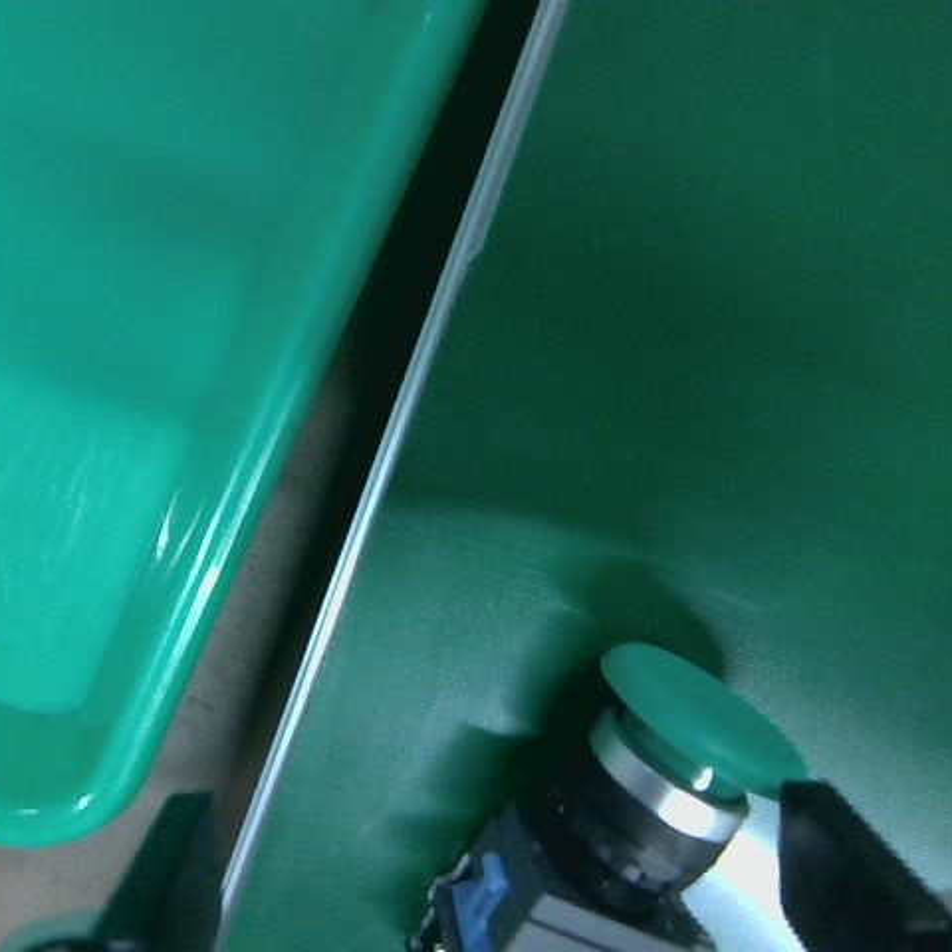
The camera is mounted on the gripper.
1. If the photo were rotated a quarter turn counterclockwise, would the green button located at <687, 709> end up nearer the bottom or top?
Top
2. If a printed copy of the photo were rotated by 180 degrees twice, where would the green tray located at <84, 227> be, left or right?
Left
